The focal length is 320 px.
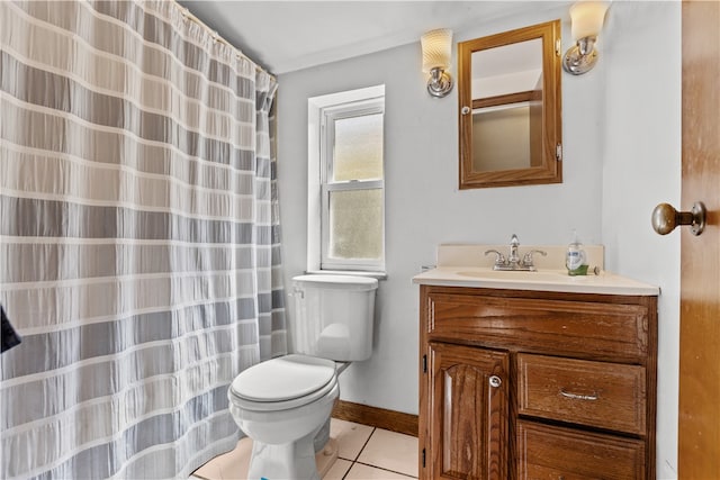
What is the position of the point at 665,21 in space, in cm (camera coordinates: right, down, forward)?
(79, -57, 84)

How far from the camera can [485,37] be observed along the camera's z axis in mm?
1544

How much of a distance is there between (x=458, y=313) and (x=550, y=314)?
268 millimetres

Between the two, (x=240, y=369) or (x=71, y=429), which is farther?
(x=240, y=369)

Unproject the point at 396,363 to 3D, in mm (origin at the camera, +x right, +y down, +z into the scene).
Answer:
(193, 654, 1711)

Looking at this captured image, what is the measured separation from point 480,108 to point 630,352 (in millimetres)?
1168

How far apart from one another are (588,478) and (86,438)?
1.55 meters

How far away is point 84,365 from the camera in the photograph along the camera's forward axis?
1.05 metres

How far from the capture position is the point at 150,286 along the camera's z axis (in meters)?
1.25

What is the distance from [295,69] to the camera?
6.33ft

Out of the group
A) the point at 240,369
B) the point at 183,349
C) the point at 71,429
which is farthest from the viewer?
the point at 240,369

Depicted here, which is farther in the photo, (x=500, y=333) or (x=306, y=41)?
(x=306, y=41)

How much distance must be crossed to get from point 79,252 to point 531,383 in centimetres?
149

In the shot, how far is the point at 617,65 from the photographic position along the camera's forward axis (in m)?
1.24

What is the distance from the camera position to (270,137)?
1.99 meters

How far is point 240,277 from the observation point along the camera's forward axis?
1.67m

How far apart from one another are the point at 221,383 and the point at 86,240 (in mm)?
858

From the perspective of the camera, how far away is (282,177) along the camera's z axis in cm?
199

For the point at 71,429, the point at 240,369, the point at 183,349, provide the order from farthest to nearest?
1. the point at 240,369
2. the point at 183,349
3. the point at 71,429

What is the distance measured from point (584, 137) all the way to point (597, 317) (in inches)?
34.3

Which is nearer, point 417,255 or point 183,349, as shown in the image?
point 183,349

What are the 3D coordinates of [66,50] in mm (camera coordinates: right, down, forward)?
(-912, -592, 1007)

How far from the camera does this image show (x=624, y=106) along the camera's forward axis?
3.78 ft
